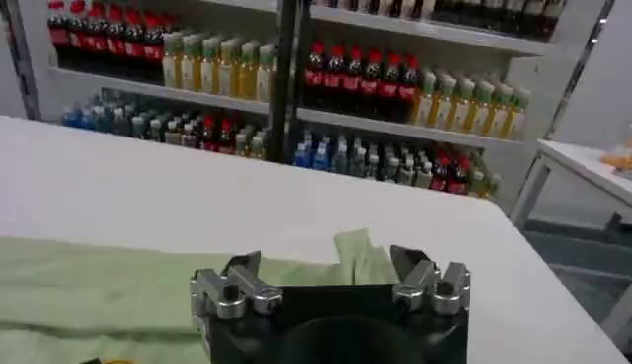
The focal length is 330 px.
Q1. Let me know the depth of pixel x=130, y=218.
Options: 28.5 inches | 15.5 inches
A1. 15.5 inches

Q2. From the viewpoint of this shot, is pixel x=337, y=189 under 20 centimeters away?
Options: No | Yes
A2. No

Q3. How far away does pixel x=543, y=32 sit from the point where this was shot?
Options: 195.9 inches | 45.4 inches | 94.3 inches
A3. 45.4 inches

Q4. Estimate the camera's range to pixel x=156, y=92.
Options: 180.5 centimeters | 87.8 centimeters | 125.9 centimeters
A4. 125.9 centimeters

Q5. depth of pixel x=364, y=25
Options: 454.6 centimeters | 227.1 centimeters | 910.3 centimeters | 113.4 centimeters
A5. 113.4 centimeters

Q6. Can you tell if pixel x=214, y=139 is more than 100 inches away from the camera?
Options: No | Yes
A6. No

